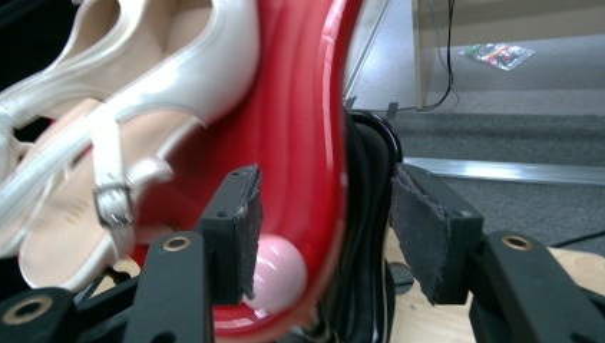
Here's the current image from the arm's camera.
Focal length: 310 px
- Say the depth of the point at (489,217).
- ~1.188 metres.
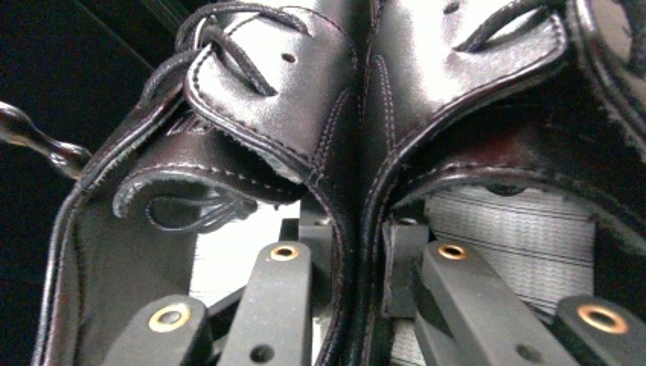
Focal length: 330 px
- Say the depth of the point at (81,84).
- ~0.996 metres.
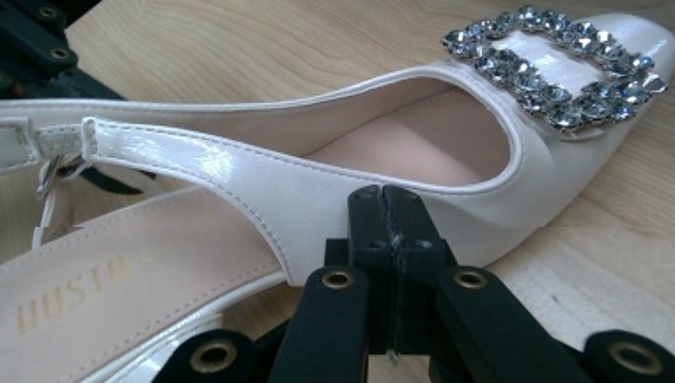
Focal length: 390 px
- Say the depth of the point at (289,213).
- ~0.096 metres.
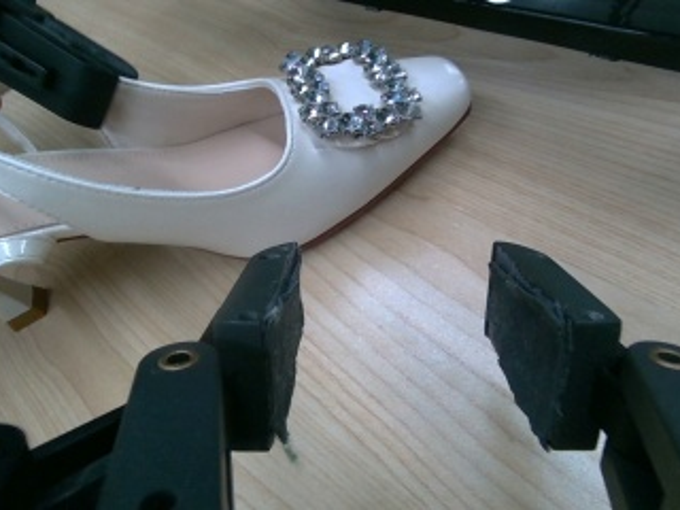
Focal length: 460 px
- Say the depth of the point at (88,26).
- ~0.360 metres.
